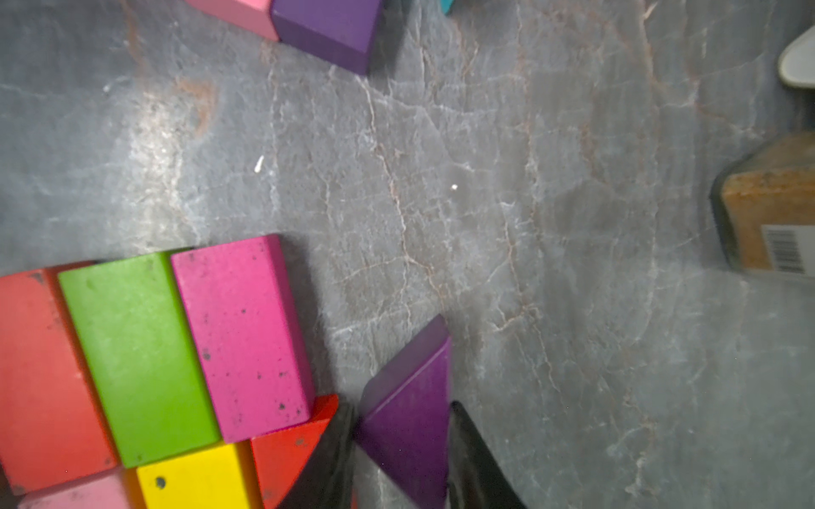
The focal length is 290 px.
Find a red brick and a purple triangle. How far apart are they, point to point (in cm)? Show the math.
Red brick: at (290, 445), depth ≈ 10.0 cm
Purple triangle: at (410, 423), depth ≈ 8.5 cm
Offset across the image ≈ 4.4 cm
Depth offset = 10.0 − 8.5 = 1.5 cm
Total distance = √(offset across the image² + depth offset²) = √(4.4² + 1.5²) = 4.6 cm
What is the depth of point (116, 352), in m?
0.087
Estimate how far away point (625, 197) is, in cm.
12.5
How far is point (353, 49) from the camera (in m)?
0.088
